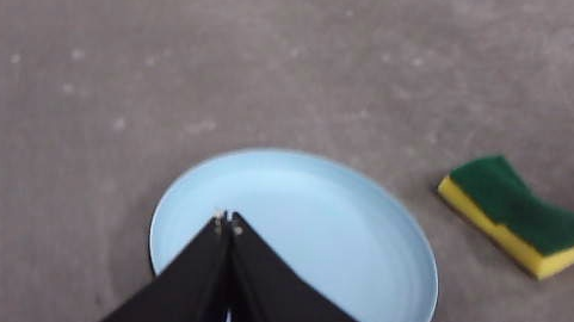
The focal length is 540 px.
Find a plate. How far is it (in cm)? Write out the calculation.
Pixel: (346, 236)
Opposite edges: (163, 195), (435, 268)
Size in the image = √((435 − 163)² + (268 − 195)²) = 282 px
Actual size ≈ 20.2 cm
Depth = focal length × actual size / size in the image = 540 × 20.2 / 282 = 38.7 cm
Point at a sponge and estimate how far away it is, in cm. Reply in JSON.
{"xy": [545, 236], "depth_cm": 39.9}
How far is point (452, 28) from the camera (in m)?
0.782
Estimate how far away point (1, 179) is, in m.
0.442
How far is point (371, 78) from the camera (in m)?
0.644
